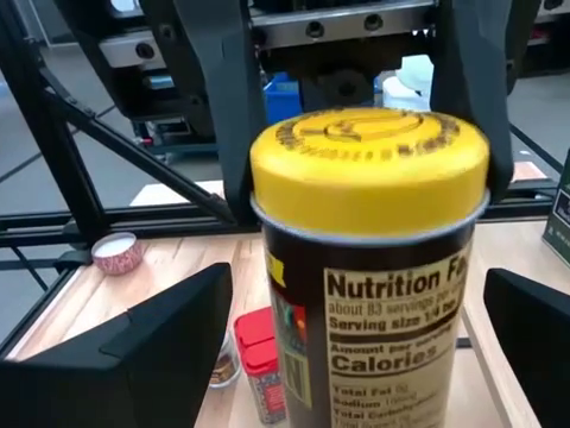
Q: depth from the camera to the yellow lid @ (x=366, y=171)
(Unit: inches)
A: 2.4
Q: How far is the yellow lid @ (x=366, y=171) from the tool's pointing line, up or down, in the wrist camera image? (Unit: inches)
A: up 1.6
